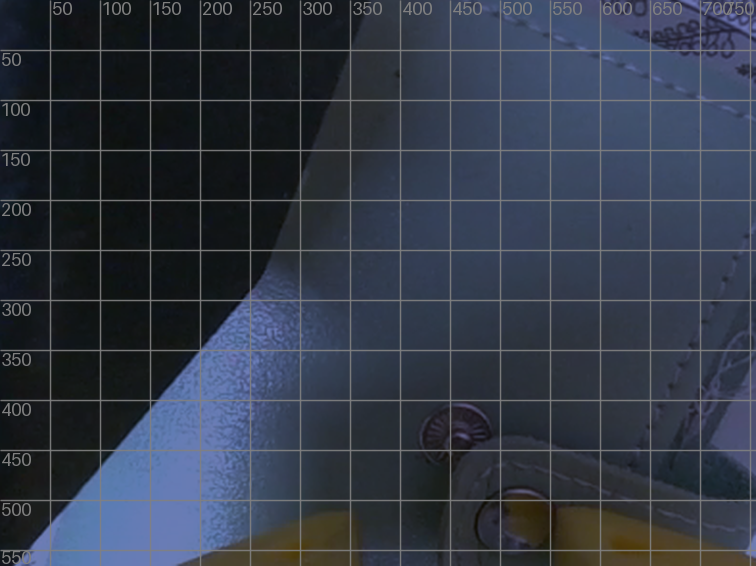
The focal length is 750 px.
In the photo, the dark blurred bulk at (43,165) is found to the left of the gripper.
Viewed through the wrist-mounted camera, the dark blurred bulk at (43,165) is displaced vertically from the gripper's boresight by 6.0 cm up.
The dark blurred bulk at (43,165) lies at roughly 3.7 cm from the camera.
